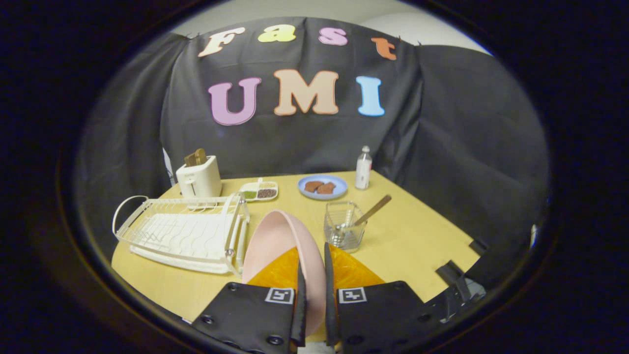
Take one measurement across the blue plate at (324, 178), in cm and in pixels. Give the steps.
Real size ≈ 19.5 cm
Edges: (298, 187), (347, 187)
Apparent size = 347 - 298 = 49 px
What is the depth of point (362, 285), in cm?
7.4
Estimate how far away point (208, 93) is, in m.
0.610
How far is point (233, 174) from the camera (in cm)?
85.4
